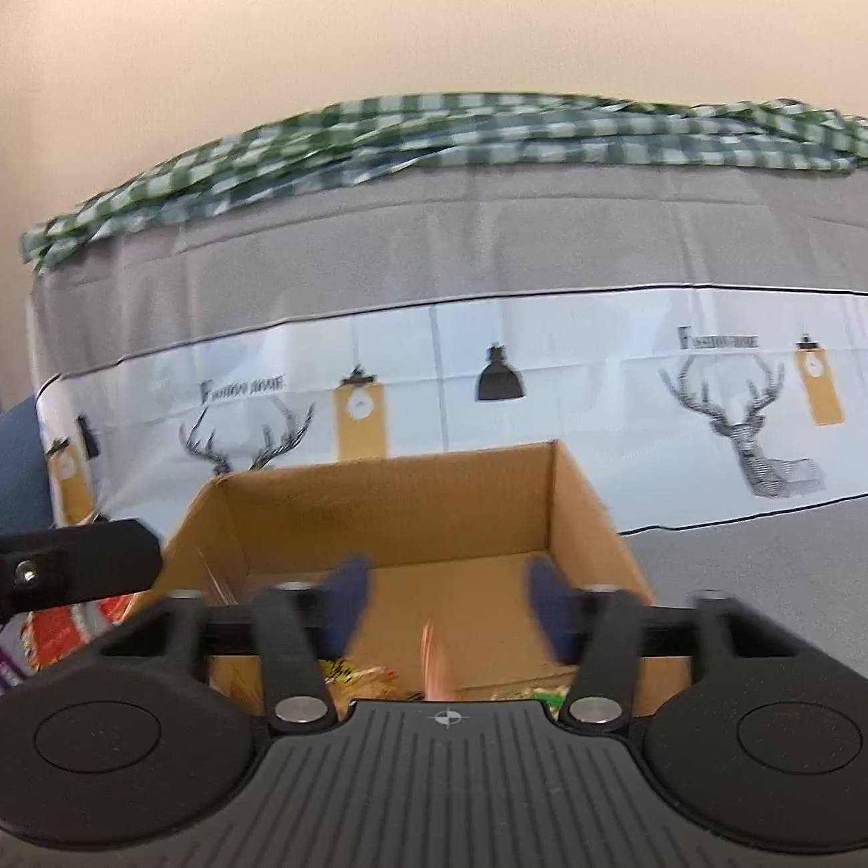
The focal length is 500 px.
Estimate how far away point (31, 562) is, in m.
0.08
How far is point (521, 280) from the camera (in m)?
0.57
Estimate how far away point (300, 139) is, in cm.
52.7
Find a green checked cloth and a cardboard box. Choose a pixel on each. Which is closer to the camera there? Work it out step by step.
Green checked cloth: pixel (352, 143), depth ~ 52.5 cm
Cardboard box: pixel (448, 529), depth ~ 40.4 cm
Comparison: 40.4 < 52.5
Closer: cardboard box
